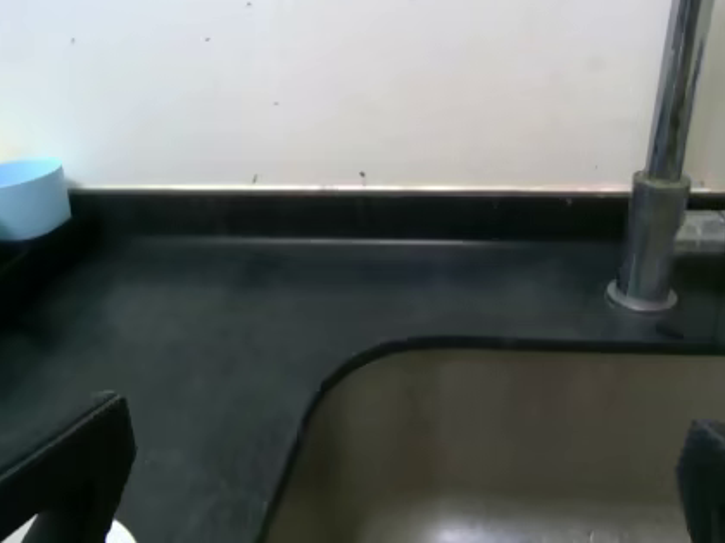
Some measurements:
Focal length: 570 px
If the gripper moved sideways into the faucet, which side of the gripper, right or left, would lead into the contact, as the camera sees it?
right

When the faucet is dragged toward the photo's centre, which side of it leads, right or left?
left

